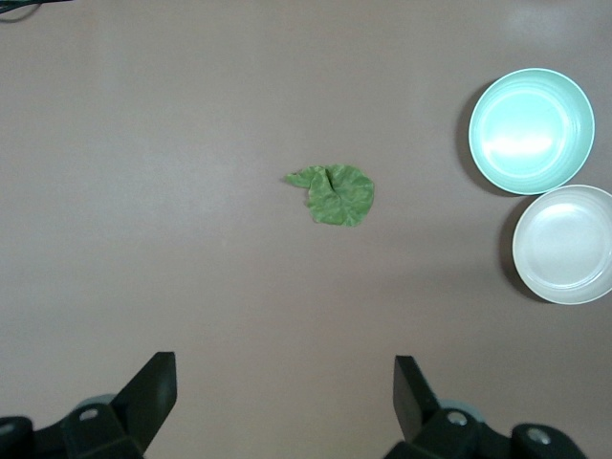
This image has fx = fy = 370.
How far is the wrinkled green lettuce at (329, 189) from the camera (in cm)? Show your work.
True size ≈ 9.8 cm
Edges: (329, 165), (329, 224)
Apparent size = 224 − 165 = 59 px
Depth = focal length × true size ÷ apparent size = 370 × 9.8 ÷ 59 = 61.5 cm
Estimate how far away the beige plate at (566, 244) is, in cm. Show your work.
True size ≈ 19.6 cm
Edges: (561, 186), (561, 304)
Apparent size = 304 − 186 = 118 px
Depth = focal length × true size ÷ apparent size = 370 × 19.6 ÷ 118 = 61.5 cm
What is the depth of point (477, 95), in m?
0.610
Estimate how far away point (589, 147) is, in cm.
58.8
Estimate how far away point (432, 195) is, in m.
0.626
